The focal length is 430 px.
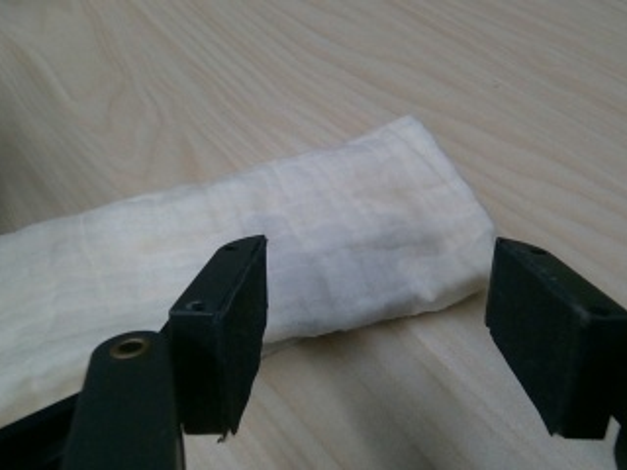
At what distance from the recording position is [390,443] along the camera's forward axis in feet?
0.40

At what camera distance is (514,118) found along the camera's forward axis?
0.19 metres

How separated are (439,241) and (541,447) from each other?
0.214ft

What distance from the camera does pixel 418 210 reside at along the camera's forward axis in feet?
0.46

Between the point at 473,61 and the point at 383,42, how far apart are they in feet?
0.16

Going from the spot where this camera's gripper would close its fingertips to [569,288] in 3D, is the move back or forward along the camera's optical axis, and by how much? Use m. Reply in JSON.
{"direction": "back", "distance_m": 0.042}

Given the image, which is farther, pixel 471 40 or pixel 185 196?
pixel 471 40

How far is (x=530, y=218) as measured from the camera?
15.8 centimetres

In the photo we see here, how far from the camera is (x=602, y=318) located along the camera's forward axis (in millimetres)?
62

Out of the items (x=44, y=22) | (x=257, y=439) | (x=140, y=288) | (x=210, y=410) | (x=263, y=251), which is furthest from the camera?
(x=44, y=22)

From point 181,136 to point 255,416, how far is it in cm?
12.8

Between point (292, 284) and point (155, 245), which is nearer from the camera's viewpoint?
point (292, 284)

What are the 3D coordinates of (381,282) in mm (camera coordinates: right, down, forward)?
(22, 16, 140)

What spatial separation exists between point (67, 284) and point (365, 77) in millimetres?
158

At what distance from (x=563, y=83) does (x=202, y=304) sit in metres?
0.20

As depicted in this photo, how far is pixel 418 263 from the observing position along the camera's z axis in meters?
0.13

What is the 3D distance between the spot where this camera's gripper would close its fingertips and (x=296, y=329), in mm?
40

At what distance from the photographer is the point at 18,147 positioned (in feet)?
0.66

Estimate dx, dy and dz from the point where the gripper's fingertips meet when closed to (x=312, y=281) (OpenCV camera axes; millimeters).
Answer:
(-15, 8, 19)

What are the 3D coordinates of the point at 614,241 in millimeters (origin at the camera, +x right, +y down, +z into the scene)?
(110, 2, 149)

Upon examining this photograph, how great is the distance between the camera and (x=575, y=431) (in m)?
0.07

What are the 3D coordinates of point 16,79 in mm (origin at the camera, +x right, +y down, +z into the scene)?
(-156, -82, 232)

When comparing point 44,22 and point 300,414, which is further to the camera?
point 44,22

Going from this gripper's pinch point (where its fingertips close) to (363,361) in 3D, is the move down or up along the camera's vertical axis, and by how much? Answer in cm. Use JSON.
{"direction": "down", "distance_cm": 3.4}

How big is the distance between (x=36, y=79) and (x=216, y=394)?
234mm

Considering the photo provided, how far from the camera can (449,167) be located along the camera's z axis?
0.16 meters

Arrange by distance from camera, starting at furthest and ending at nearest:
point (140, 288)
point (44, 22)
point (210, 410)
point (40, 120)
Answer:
point (44, 22), point (40, 120), point (140, 288), point (210, 410)
